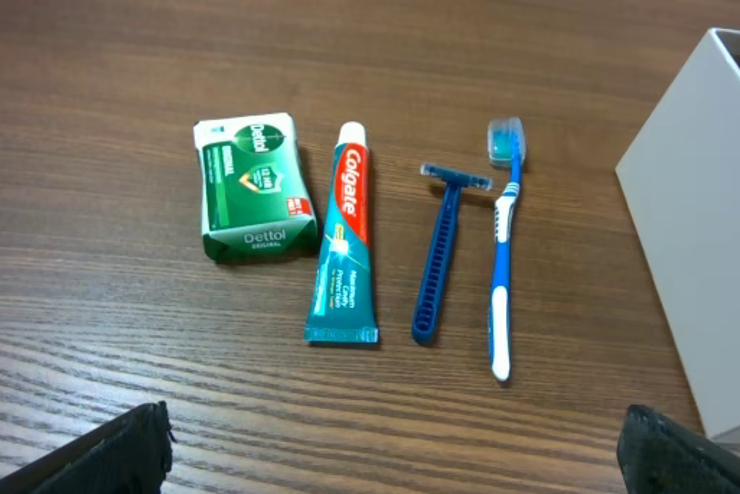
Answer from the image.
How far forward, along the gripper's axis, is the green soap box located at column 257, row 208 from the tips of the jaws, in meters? 0.152 m
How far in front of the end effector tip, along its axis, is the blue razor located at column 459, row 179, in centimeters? 20.6 cm
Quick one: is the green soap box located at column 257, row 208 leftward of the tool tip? yes
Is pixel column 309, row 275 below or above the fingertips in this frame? above
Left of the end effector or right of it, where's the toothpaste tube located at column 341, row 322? left
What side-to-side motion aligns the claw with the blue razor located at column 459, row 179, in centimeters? right: 3.7 cm
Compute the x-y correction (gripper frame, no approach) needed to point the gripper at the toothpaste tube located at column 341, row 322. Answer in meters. left: 0.027 m, down: 0.053 m
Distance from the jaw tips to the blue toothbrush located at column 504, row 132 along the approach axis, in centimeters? 25.7 cm
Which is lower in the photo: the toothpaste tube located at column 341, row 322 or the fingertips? the fingertips
